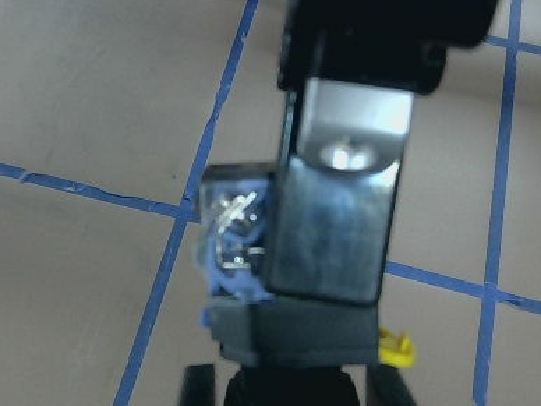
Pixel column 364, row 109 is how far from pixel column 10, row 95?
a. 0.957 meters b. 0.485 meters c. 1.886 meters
b.
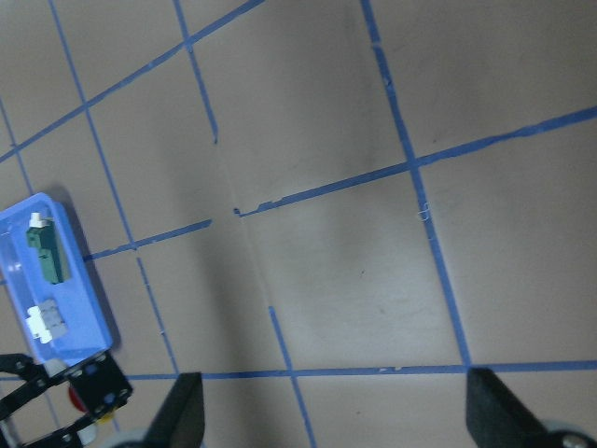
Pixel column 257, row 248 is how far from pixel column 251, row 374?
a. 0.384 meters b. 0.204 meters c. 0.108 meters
b.
